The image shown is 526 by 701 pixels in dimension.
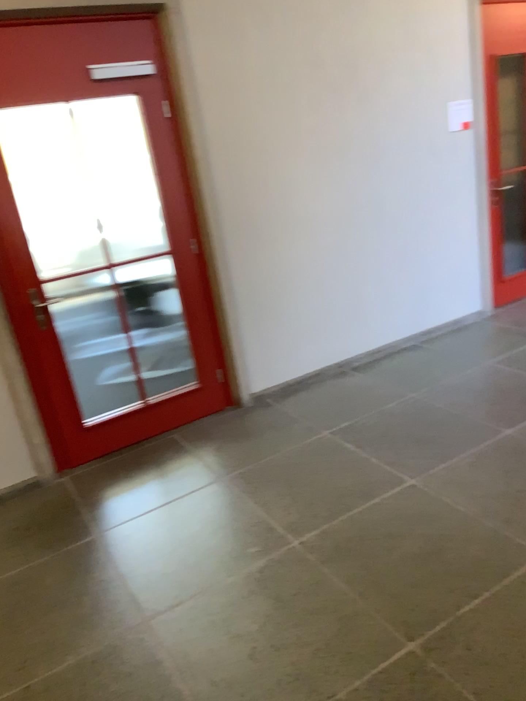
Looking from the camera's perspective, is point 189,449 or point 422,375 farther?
point 422,375

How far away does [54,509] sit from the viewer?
301cm

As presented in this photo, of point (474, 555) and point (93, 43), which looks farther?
point (93, 43)

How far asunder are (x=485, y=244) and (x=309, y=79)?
196cm

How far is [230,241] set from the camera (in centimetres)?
363

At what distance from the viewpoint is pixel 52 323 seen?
319 cm

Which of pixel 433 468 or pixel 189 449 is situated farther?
pixel 189 449

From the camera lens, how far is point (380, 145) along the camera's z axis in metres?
4.07

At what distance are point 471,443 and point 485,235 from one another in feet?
7.29

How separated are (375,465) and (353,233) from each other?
182 centimetres

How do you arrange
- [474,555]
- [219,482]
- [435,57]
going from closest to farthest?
[474,555], [219,482], [435,57]

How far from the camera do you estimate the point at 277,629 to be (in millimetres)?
2033

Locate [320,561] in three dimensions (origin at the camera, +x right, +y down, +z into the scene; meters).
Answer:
(0.24, 0.88, 2.33)

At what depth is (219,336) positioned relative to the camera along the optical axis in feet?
12.4

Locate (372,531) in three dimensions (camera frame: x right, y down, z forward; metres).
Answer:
(0.47, 0.80, 2.45)

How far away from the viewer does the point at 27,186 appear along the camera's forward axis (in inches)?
119

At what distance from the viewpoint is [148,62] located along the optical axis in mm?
3170

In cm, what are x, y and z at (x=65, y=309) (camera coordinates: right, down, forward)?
(-109, -19, 322)

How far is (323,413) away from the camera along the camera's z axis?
360cm

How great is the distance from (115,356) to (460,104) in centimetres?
304

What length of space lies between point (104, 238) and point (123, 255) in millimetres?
141

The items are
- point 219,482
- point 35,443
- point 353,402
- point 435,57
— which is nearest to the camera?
point 219,482

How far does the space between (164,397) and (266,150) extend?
1.68m
